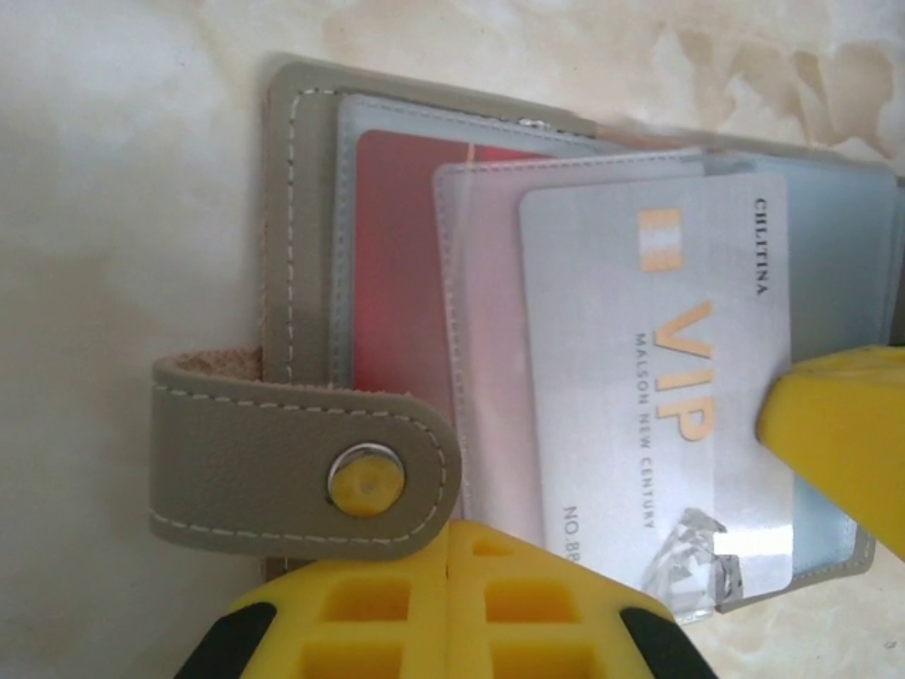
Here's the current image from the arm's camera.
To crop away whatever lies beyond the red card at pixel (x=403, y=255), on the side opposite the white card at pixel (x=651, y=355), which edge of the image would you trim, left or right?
left
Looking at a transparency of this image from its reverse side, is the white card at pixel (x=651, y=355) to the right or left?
left
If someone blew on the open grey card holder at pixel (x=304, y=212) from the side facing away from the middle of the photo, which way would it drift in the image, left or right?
right
